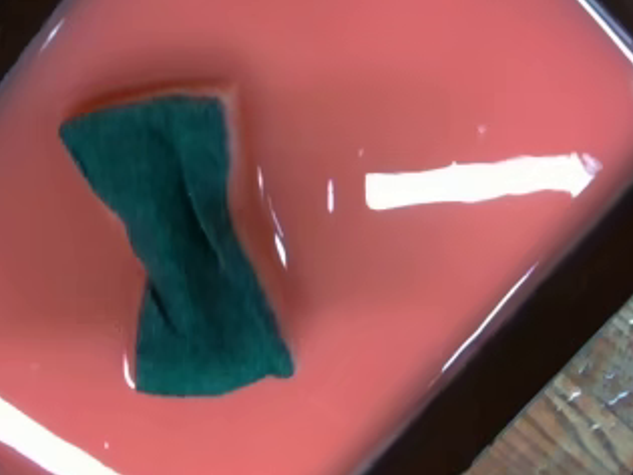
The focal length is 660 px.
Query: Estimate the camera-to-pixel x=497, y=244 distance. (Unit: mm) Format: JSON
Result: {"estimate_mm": 218}
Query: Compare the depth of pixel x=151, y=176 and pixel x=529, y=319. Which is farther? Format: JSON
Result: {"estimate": "pixel x=529, y=319"}
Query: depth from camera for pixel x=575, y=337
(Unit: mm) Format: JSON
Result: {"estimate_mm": 195}
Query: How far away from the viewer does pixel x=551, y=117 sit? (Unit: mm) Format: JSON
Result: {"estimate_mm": 210}
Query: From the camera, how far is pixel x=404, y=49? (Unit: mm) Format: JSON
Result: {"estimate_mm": 201}
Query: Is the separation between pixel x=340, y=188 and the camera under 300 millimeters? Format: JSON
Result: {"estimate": true}
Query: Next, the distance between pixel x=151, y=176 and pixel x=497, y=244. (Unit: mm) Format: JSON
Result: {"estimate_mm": 114}
